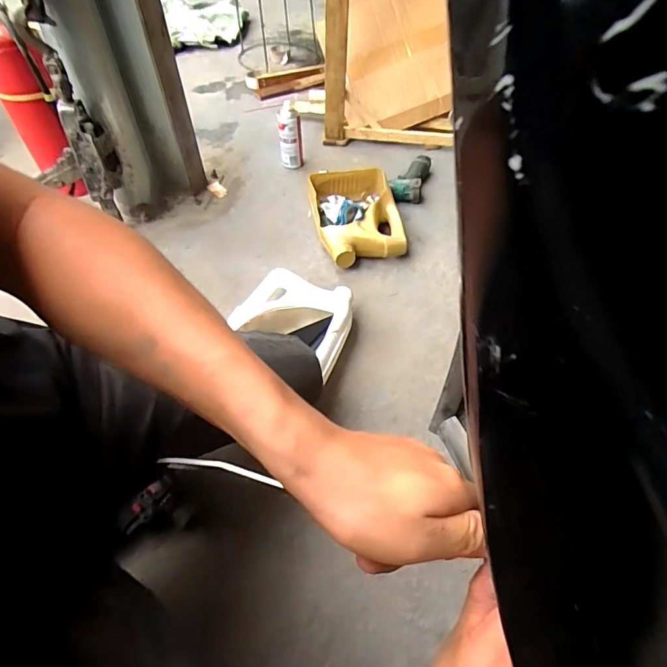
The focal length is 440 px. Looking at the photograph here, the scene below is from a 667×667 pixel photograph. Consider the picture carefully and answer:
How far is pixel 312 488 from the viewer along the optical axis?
0.743ft

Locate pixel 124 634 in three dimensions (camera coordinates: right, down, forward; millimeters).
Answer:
(-172, 249, 386)

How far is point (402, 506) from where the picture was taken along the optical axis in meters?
0.221

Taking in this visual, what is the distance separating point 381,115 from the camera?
53.70 inches

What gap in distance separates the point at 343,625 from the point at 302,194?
992 mm

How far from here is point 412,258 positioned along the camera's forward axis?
106.9cm

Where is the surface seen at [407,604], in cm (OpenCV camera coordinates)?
(10.4, 37.5, 61.8)

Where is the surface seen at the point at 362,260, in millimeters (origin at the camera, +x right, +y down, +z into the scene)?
(74, -181, 1062)

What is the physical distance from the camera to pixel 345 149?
1.404m

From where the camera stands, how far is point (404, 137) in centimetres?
137.5

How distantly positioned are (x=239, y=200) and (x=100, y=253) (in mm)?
1013

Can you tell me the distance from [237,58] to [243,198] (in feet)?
3.479

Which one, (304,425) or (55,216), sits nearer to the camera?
(304,425)

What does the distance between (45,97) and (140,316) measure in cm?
110.0

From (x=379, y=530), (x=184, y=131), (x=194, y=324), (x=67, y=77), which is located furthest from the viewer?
(x=184, y=131)

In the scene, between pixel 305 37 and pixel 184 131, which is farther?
pixel 305 37

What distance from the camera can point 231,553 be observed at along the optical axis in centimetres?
66.3

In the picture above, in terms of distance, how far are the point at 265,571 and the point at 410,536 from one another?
19.87 inches

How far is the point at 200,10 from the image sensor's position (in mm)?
2010

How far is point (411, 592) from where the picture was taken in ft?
2.051

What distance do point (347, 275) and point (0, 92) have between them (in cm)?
89.0

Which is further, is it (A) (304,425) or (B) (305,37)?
(B) (305,37)

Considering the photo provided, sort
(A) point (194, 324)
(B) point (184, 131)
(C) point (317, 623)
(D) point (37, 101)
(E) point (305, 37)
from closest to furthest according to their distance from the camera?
(A) point (194, 324) < (C) point (317, 623) < (D) point (37, 101) < (B) point (184, 131) < (E) point (305, 37)
